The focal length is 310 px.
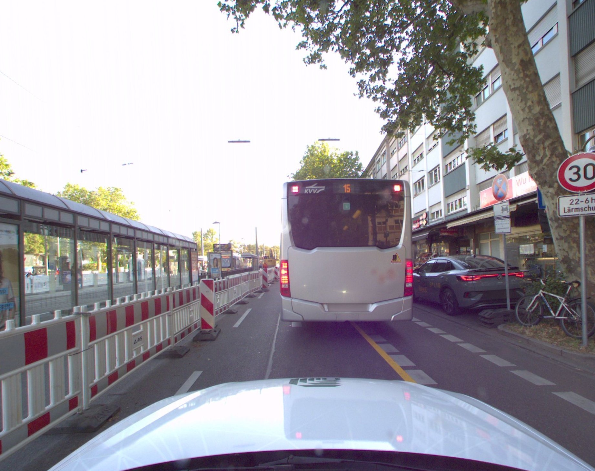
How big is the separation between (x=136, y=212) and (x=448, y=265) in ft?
215

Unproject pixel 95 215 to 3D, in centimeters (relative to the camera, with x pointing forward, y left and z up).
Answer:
(806, 499, 47)

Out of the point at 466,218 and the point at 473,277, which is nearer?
the point at 473,277

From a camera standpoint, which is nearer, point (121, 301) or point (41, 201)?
point (121, 301)

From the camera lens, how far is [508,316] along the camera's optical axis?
655cm

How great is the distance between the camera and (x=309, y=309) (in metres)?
5.74

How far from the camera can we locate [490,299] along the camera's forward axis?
737 centimetres

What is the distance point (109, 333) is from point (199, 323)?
3190 mm

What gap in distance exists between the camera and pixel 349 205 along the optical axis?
5830 mm

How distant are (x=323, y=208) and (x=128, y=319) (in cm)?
358

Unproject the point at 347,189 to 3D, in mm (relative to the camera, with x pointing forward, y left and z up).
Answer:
(5950, -967, 855)

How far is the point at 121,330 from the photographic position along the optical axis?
3790 millimetres

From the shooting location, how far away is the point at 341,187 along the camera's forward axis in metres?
5.96

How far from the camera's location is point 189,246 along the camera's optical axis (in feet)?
50.3

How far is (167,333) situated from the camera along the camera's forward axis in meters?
5.20

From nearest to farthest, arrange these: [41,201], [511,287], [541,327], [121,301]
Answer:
[121,301] < [541,327] < [41,201] < [511,287]

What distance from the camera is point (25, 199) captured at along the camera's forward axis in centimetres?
575

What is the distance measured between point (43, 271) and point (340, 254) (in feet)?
13.9

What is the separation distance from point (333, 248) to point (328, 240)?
18 centimetres

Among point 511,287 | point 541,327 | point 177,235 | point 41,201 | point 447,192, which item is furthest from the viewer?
point 447,192

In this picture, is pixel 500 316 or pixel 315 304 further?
pixel 500 316

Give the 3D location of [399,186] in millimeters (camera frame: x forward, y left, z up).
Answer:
(5881, -1923, 904)

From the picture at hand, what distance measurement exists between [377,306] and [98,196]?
2611 inches
